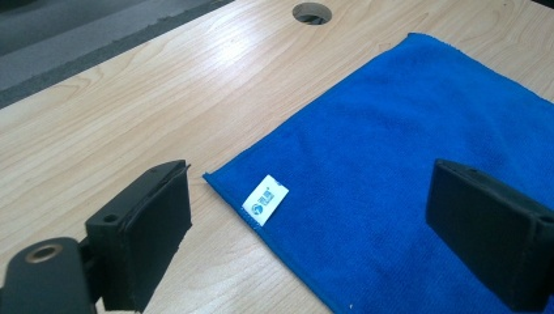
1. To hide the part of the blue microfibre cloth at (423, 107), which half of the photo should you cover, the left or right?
right
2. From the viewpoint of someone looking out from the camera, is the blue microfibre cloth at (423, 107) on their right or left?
right
